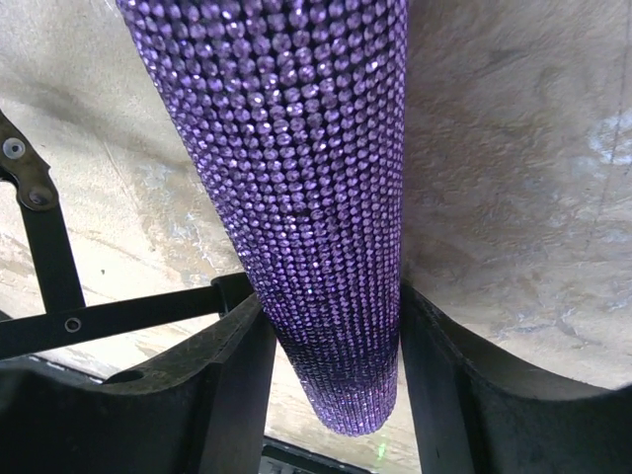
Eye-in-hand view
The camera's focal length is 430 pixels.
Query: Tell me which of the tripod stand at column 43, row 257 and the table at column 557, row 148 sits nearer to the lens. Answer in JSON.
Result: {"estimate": "table"}
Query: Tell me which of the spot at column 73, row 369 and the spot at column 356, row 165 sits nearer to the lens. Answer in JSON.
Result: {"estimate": "spot at column 356, row 165"}
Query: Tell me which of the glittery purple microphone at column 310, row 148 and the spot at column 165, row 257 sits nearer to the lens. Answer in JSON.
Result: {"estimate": "glittery purple microphone at column 310, row 148"}
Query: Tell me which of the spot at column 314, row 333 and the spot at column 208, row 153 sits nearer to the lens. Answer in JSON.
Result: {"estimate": "spot at column 208, row 153"}
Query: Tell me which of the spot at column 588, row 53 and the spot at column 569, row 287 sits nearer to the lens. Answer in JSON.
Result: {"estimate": "spot at column 588, row 53"}
